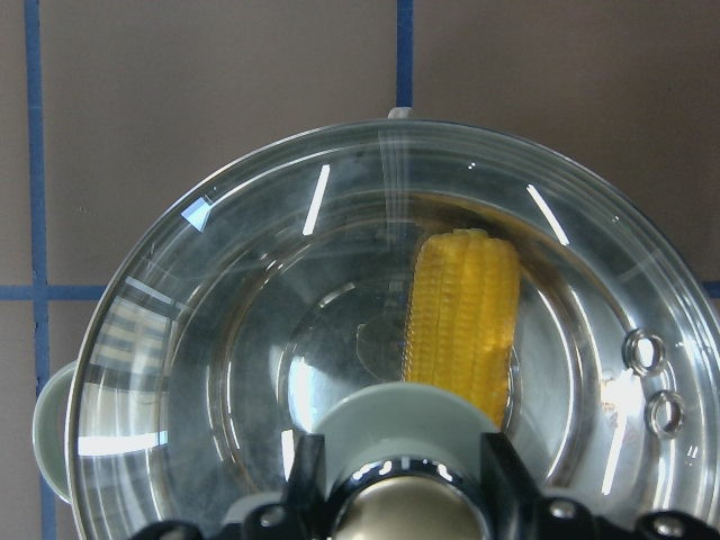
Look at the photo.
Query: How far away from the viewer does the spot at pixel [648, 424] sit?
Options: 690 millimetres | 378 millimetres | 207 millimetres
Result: 207 millimetres
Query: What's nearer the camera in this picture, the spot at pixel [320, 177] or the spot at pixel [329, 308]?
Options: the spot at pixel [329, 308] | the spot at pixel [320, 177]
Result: the spot at pixel [320, 177]
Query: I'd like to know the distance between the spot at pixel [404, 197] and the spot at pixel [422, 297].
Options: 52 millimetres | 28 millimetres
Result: 52 millimetres
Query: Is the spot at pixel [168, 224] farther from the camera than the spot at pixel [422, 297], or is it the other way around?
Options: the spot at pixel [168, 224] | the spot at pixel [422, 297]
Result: the spot at pixel [422, 297]
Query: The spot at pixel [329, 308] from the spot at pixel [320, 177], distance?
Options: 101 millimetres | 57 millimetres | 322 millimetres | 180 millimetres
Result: 101 millimetres
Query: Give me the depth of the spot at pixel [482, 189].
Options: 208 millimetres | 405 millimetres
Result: 208 millimetres
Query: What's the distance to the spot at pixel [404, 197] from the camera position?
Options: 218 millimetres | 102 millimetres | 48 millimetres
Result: 218 millimetres
